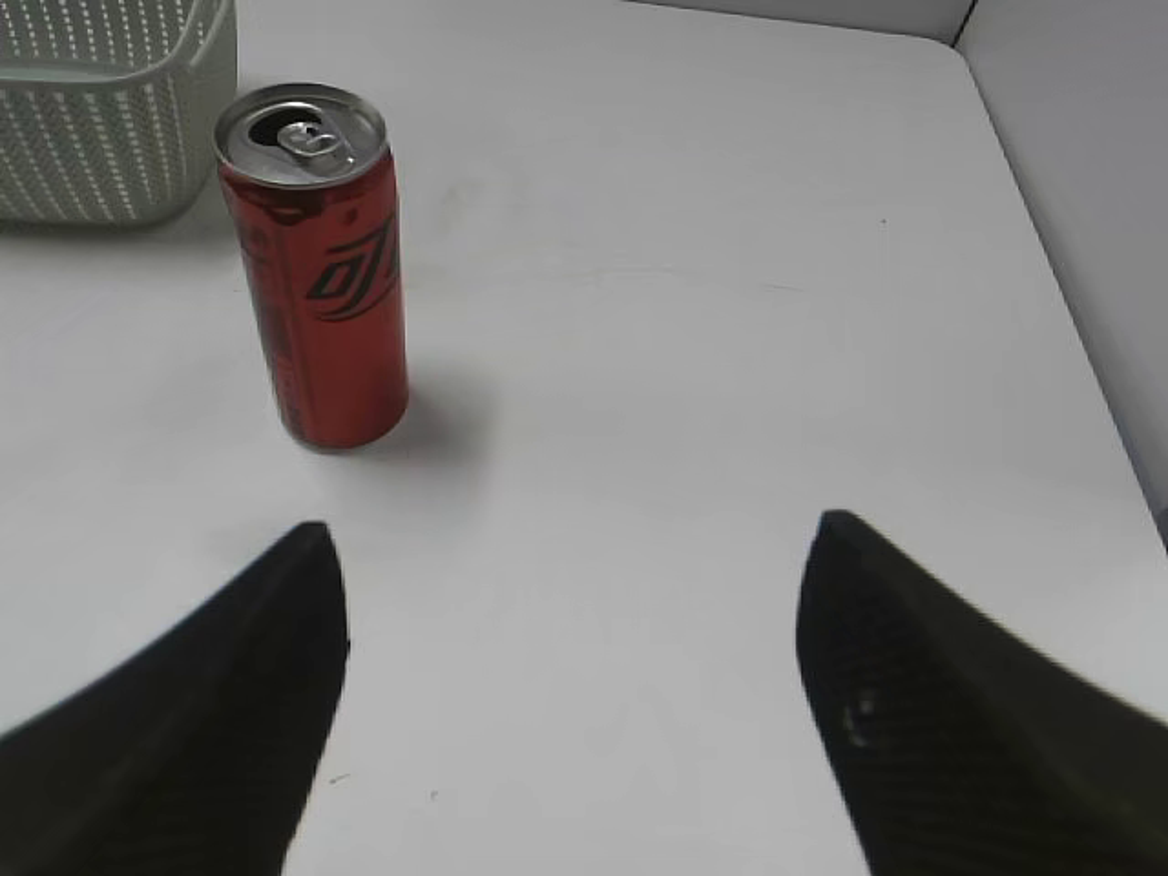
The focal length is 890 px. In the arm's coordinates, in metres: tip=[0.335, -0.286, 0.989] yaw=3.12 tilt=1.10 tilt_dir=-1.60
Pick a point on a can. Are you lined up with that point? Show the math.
Can: pixel (305, 159)
Spot straight below the gripper: below the image
Gap right in the image ≈ -0.081 m
Gap up in the image ≈ 0.180 m
Image right, in the arm's axes = (cos(yaw), sin(yaw)) = (cos(3.12), sin(3.12)) = (-1.000, 0.022)
Image up, in the arm's axes = (-sin(yaw), cos(yaw)) = (-0.022, -1.000)
Move = gap right × image right + gap up × image up = -0.081 × (-1.000, 0.022) + 0.180 × (-0.022, -1.000) = (0.077, -0.182) m
Target = tip + move = (0.335, -0.286) + (0.077, -0.182) = (0.412, -0.468) m
Length of the move = √(0.077² + (-0.182)²) = 0.198 m
Lined up (within 0.02 m)? 0.198 ≥ 0.02, so no
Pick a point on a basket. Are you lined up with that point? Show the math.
Basket: pixel (115, 86)
Spot straight below the gripper: below the image
Gap right in the image ≈ -0.182 m
Gap up in the image ≈ 0.278 m
Image right, in the arm's axes = (cos(yaw), sin(yaw)) = (cos(3.12), sin(3.12)) = (-1.000, 0.022)
Image up, in the arm's axes = (-sin(yaw), cos(yaw)) = (-0.022, -1.000)
Move = gap right × image right + gap up × image up = -0.182 × (-1.000, 0.022) + 0.278 × (-0.022, -1.000) = (0.176, -0.282) m
Target = tip + move = (0.335, -0.286) + (0.176, -0.282) = (0.511, -0.568) m
Length of the move = √(0.176² + (-0.282)²) = 0.332 m
Lined up (within 0.02 m)? 0.332 ≥ 0.02, so no
